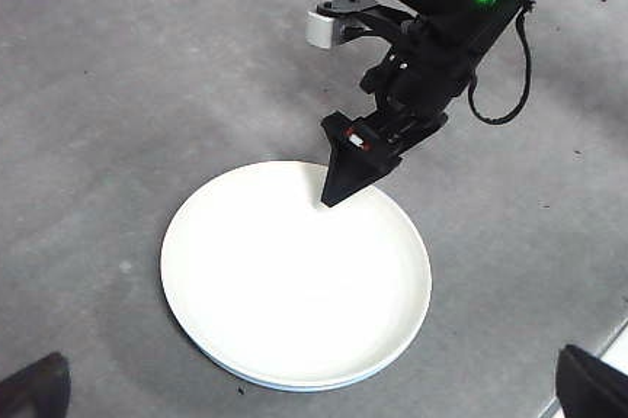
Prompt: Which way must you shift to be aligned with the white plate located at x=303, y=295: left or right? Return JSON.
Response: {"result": "left"}

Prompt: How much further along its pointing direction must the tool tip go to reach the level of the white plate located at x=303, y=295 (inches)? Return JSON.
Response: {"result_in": 13.5}

